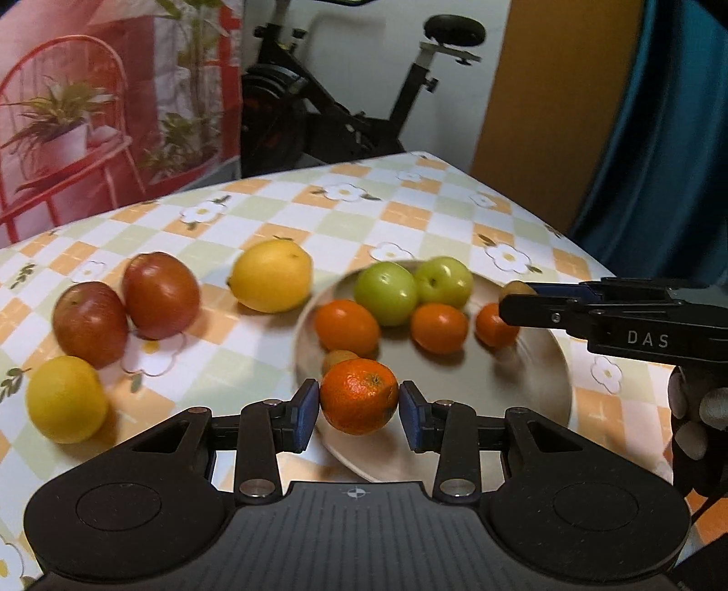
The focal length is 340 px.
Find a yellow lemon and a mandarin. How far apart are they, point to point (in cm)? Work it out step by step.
Yellow lemon: at (271, 282), depth ≈ 23.3 cm
Mandarin: at (359, 395), depth ≈ 14.5 cm
Gap in the image plane ≈ 8.3 cm
Depth gap = 23.3 − 14.5 = 8.8 cm
Distance = √(gap in the image plane² + depth gap²) = √(8.3² + 8.8²) = 12.1 cm
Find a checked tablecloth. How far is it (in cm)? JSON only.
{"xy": [409, 218], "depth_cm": 39.5}
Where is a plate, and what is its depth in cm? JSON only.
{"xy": [537, 390], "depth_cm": 22.1}
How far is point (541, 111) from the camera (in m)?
0.621
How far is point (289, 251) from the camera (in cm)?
24.0
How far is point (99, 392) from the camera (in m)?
0.165
